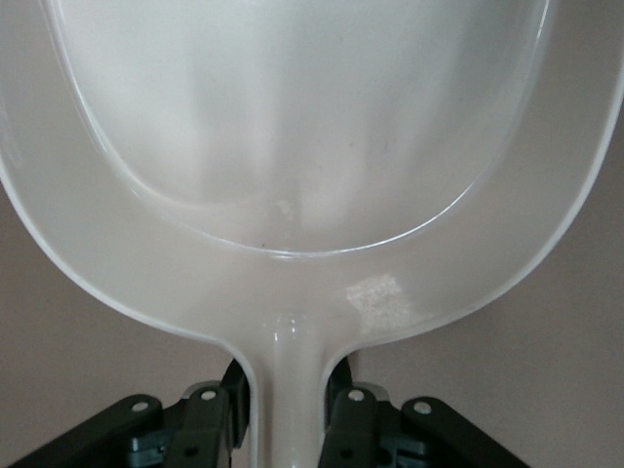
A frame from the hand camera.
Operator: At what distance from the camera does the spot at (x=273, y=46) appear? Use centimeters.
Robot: 16.1 centimetres
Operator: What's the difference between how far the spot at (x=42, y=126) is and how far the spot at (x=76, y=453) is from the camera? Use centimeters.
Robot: 5.4 centimetres
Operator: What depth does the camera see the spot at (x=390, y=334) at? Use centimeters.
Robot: 14.0 centimetres
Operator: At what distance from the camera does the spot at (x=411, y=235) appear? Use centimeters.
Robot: 17.8 centimetres
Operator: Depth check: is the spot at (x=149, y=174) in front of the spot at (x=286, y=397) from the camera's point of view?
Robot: no
